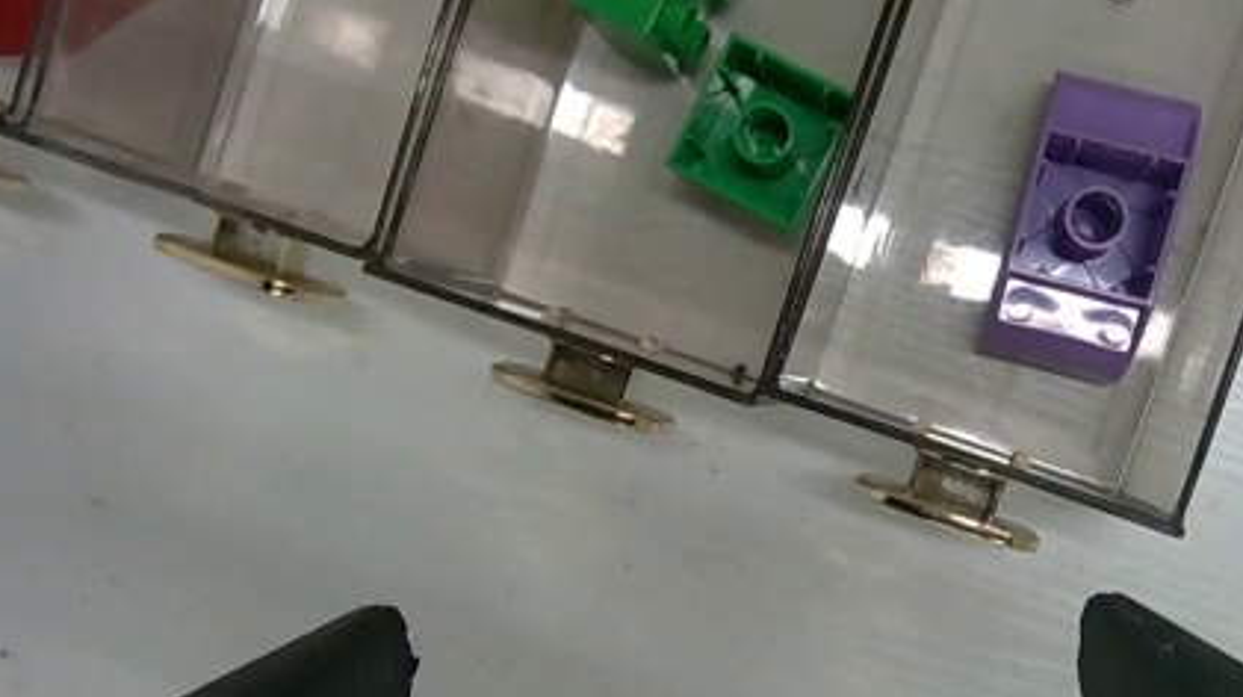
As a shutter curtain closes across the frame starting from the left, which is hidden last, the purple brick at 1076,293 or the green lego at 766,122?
the purple brick
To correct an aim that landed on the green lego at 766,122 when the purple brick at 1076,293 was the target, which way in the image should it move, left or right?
right
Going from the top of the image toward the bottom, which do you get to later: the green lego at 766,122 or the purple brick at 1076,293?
the purple brick
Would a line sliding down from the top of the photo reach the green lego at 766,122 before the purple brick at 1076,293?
yes
